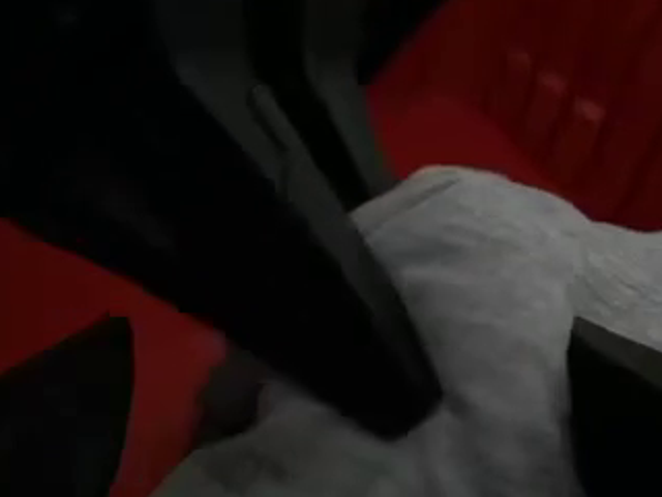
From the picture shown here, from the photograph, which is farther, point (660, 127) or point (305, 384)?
point (660, 127)

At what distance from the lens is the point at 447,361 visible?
0.10m

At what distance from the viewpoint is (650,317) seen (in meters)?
0.11

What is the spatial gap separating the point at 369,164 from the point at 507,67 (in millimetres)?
395

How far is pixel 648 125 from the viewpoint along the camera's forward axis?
1.272ft

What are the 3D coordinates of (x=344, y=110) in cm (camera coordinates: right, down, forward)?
(0.2, -2.3, 11.1)

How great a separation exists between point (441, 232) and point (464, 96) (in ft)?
1.39

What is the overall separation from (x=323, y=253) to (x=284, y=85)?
0.117ft

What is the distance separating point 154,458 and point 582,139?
0.32 meters

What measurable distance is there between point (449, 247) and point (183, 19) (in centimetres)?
5.0

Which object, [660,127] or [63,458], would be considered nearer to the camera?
[63,458]

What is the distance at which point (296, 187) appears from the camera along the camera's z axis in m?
0.09

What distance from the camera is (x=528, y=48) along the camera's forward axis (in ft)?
1.49

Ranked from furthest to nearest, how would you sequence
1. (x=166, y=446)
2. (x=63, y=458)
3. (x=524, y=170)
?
(x=524, y=170)
(x=166, y=446)
(x=63, y=458)

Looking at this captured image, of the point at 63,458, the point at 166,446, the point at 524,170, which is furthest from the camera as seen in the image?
the point at 524,170

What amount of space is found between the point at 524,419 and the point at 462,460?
0.01 meters

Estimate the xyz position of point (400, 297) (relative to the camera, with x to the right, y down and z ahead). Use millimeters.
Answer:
(10, 7, 99)

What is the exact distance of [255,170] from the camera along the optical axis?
0.275 ft

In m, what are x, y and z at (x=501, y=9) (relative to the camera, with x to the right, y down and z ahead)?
(0.115, -0.163, 0.460)

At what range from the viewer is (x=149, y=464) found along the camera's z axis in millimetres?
289

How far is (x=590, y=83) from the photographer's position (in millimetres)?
417

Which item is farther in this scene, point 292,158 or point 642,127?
point 642,127

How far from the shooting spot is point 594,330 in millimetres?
102
